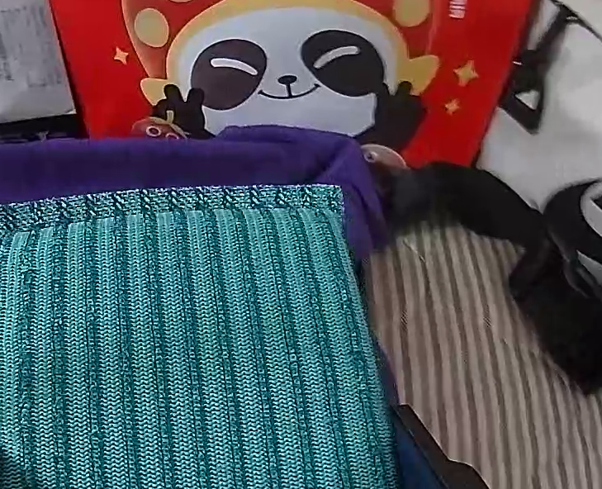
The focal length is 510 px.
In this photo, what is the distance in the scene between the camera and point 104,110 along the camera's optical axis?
253mm

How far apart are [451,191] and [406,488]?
0.21 metres

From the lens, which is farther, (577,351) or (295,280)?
(577,351)

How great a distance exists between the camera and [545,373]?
23.3cm

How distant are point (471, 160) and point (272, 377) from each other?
0.22 meters

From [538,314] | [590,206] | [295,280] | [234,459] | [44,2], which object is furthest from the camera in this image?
[538,314]

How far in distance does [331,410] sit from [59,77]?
224mm

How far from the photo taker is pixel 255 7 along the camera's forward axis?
210 millimetres

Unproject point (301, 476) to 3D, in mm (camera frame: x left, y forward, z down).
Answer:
(-2, 97, 47)

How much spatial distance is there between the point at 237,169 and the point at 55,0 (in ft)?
0.41

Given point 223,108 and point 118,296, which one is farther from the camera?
point 223,108

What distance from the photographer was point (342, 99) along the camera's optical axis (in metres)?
0.25

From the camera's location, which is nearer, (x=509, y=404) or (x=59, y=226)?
(x=59, y=226)

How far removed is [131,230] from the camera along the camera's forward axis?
11.5 centimetres

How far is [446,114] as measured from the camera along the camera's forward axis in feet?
0.84

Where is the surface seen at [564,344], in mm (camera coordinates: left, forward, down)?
(-136, 230, 47)

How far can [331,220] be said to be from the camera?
12.9 cm

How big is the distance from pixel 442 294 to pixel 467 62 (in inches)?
4.59

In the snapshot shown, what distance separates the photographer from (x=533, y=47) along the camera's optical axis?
0.719ft

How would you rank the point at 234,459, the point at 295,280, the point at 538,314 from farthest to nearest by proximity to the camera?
the point at 538,314 → the point at 295,280 → the point at 234,459

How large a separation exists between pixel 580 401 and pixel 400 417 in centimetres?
17.6

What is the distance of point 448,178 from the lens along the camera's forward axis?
278 millimetres

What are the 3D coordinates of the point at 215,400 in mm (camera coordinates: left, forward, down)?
(17, 101, 32)
